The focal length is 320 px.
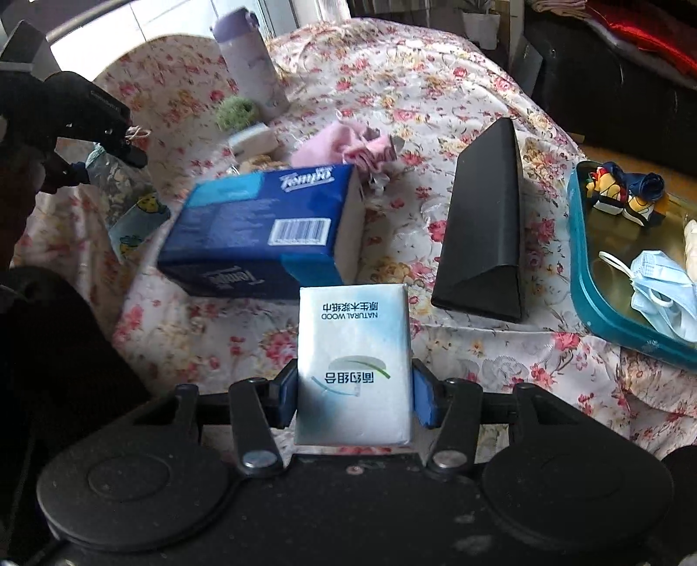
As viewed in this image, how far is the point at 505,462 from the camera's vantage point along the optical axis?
0.051m

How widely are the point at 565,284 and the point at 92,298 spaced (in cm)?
43.1

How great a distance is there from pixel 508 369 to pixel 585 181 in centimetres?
22.6

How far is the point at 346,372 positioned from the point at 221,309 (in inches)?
6.84

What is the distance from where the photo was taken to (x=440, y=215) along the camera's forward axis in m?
0.261

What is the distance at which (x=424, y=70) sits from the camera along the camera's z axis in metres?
0.432

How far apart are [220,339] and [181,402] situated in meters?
0.176

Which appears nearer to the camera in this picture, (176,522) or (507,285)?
(176,522)

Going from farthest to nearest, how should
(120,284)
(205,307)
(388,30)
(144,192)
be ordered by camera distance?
(388,30) > (120,284) > (205,307) > (144,192)

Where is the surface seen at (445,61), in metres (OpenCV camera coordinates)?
(0.142, -0.361, 0.417)

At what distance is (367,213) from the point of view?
0.277 m

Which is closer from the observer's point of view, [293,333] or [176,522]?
[176,522]

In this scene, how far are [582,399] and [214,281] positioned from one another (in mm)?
278

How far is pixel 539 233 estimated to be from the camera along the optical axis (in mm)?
235

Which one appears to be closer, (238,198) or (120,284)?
(238,198)

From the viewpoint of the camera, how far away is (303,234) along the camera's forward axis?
0.198 metres

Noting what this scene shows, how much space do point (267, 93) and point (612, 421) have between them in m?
0.533

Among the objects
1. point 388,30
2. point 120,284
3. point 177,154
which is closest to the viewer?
point 120,284

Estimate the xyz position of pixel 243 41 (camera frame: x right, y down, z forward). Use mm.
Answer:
(-151, -325, 321)

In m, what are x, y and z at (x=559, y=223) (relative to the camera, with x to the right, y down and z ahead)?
(0.176, -0.055, 0.241)

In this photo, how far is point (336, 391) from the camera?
0.116 metres

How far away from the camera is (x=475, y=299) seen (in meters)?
0.193

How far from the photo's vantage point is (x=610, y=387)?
163 mm
